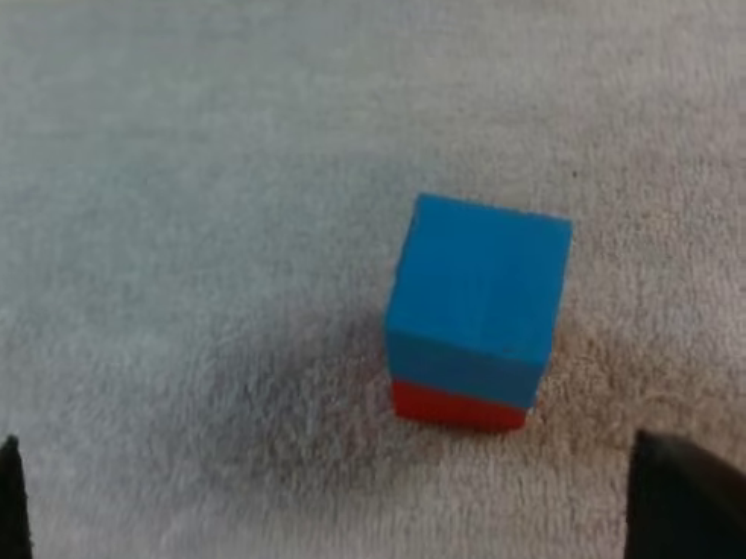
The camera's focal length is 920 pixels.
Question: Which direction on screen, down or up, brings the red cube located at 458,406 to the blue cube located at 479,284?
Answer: up

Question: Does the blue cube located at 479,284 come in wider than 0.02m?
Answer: yes

